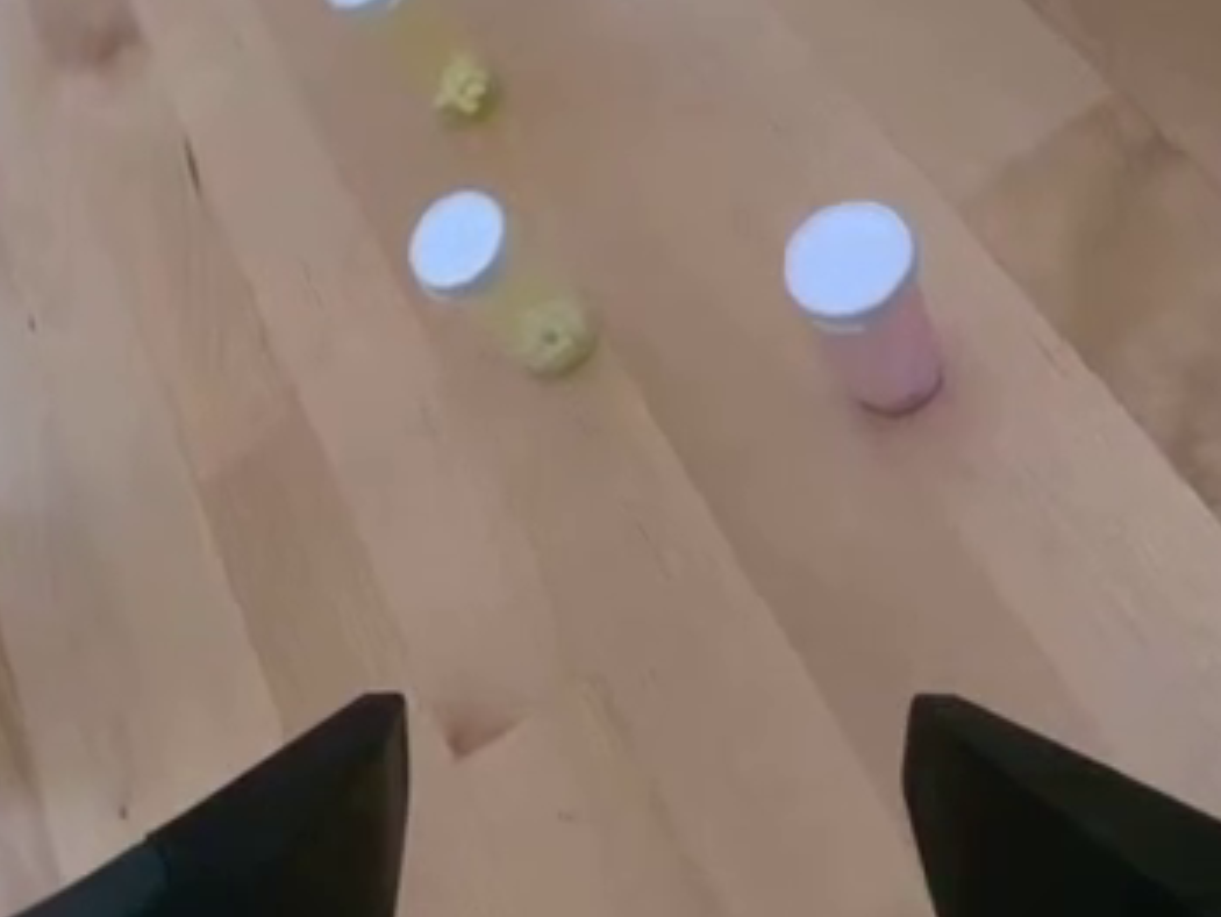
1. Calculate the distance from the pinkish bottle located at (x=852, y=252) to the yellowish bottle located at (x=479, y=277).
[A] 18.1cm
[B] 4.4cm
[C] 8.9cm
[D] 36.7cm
C
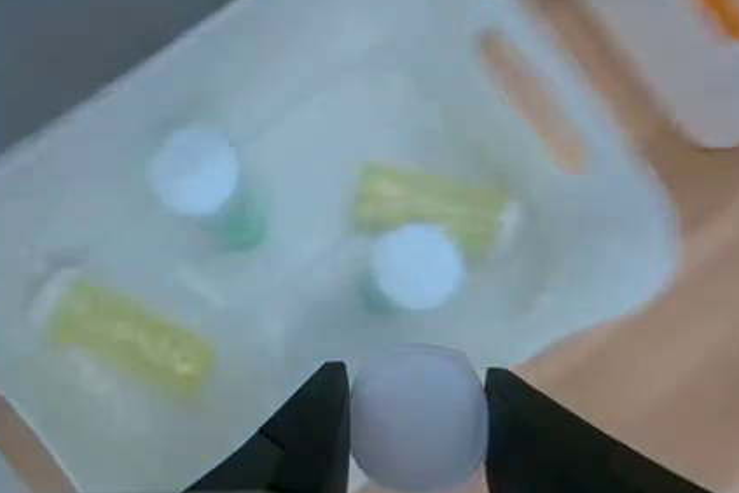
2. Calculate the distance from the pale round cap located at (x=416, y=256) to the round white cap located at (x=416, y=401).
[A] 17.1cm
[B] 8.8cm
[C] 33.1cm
B
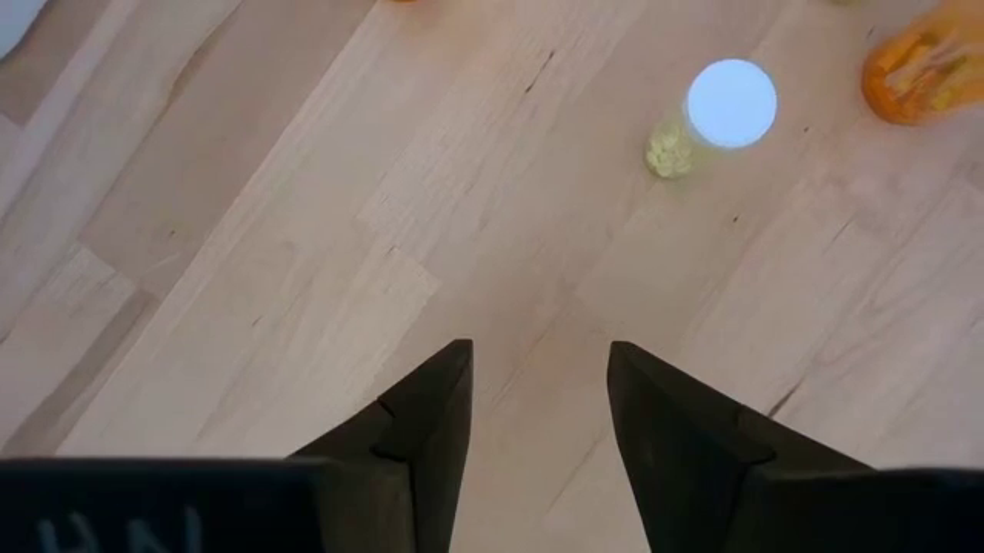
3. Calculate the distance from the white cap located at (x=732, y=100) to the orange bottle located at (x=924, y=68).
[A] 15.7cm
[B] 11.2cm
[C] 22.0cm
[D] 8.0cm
B
